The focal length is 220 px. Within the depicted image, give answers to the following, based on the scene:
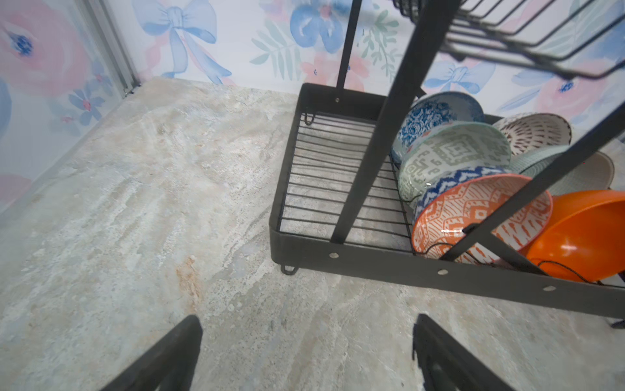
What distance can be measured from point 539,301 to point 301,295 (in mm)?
246

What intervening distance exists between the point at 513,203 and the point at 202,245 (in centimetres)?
26.8

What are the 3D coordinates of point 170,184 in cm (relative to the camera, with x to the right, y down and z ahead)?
(-17.9, -1.9, 28.5)

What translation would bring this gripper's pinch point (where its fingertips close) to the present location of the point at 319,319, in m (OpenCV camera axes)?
(0.012, 0.056, 0.114)

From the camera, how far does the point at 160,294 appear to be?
8.08 inches

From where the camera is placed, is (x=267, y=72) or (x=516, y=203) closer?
(x=516, y=203)

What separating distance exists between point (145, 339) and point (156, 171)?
0.196 m

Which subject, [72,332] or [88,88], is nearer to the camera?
[72,332]

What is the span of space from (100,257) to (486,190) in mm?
409

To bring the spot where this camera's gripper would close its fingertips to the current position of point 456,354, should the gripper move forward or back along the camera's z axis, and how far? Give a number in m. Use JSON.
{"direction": "back", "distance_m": 0.024}

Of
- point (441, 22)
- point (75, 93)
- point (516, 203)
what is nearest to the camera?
point (441, 22)

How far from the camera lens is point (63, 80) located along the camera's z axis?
0.350 m

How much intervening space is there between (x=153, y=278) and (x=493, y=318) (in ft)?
1.147

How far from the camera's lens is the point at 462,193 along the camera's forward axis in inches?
9.87

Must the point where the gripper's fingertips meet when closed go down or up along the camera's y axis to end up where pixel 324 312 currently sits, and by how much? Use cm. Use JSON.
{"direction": "down", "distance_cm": 5.1}

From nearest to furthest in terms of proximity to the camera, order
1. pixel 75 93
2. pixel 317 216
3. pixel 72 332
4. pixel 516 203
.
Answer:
pixel 516 203
pixel 72 332
pixel 317 216
pixel 75 93

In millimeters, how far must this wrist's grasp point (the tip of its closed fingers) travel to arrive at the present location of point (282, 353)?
121

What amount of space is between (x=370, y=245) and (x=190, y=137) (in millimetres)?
309

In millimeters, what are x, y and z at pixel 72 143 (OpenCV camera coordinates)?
(-397, -89, 370)

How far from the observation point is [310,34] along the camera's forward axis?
41.7 cm

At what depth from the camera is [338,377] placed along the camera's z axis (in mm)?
183

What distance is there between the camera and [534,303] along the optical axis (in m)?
0.233

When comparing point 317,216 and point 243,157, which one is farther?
point 243,157

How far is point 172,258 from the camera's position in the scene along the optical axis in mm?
227

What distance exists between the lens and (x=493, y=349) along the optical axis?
0.693ft

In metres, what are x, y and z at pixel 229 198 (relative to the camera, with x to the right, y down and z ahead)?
(-0.101, -0.002, 0.283)

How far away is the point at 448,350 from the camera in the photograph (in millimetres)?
72
